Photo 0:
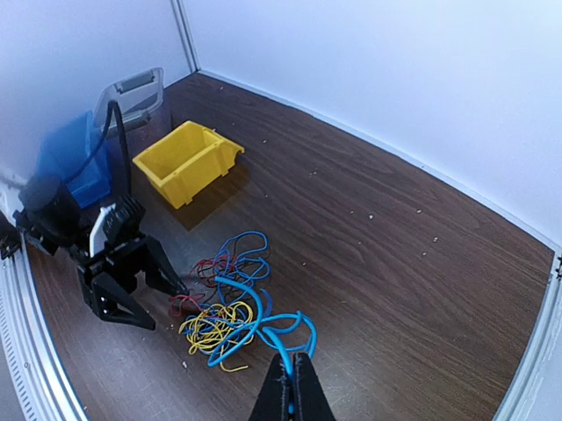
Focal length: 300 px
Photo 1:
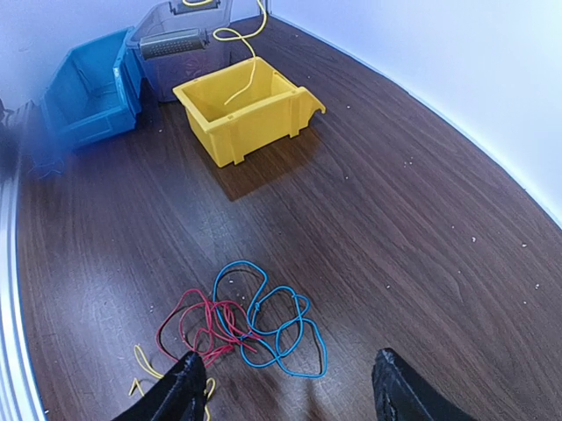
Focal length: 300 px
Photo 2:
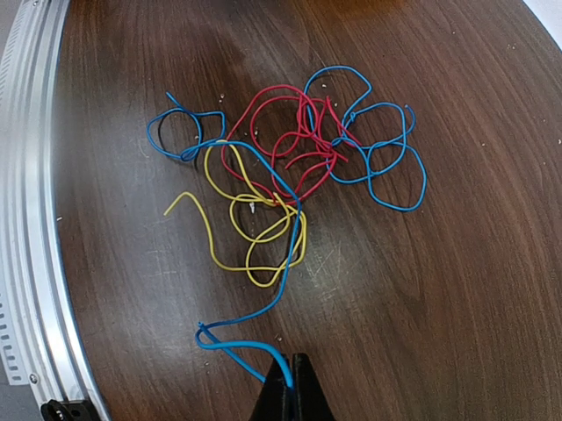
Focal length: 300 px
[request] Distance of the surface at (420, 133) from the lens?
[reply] 239 mm
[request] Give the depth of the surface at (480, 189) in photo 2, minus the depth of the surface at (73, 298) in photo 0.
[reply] -187 mm
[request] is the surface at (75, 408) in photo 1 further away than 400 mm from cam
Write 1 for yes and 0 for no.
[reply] 0
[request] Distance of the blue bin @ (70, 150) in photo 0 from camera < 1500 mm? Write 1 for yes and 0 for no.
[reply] 1
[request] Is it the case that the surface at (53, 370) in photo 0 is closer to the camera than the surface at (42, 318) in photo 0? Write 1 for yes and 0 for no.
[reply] 1
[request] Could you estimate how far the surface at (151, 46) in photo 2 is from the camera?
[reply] 260 mm
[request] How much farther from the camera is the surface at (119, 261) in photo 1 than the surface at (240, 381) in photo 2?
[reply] 112 mm
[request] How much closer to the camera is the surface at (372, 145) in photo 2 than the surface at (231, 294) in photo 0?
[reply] 175 mm
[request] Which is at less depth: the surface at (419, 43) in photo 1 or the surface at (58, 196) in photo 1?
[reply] The surface at (58, 196) in photo 1
